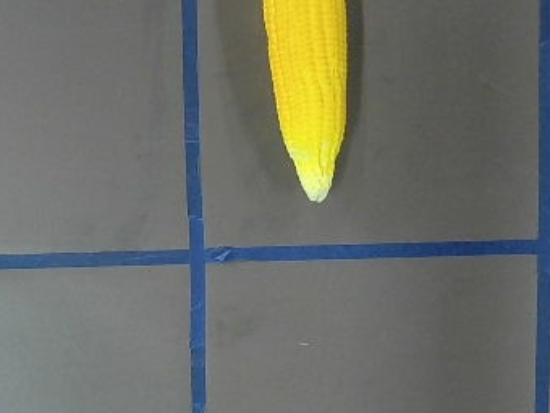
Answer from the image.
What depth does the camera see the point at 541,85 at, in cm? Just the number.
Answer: 52.6
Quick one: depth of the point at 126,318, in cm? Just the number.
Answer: 49.5
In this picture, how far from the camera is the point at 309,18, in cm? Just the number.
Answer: 46.2
